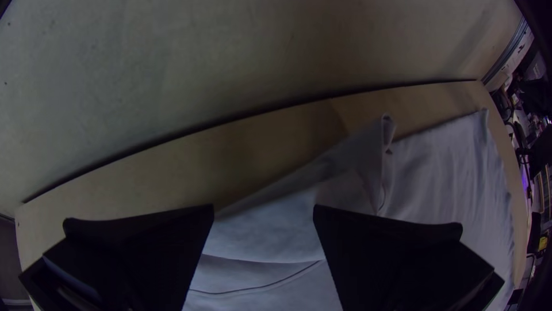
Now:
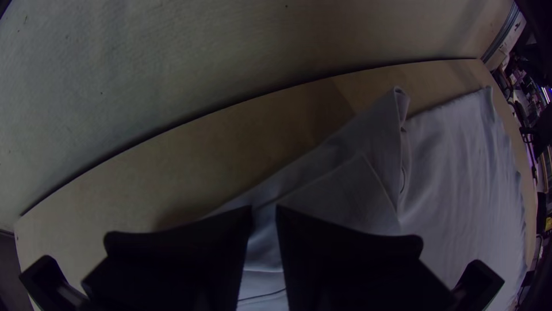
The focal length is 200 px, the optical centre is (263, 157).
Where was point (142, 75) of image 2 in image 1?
[160, 88]
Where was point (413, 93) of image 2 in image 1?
[406, 115]
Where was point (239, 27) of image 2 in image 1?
[249, 53]
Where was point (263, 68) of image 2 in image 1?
[268, 88]
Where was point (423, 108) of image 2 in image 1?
[414, 131]
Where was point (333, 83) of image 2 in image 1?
[330, 105]
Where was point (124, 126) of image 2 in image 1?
[138, 130]
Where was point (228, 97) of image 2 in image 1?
[235, 111]
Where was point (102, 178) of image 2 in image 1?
[114, 175]
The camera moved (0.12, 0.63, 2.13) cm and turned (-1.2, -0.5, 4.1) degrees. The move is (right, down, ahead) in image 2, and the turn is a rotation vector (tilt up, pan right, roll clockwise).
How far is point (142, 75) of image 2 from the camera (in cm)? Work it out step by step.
Match in image 1: (160, 88)
Lens distortion: too large to triangulate
Estimated depth ≈ 10.9 cm
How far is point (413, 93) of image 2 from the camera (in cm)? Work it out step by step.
Match in image 1: (406, 115)
Lens distortion: too large to triangulate
Estimated depth ≈ 17.5 cm
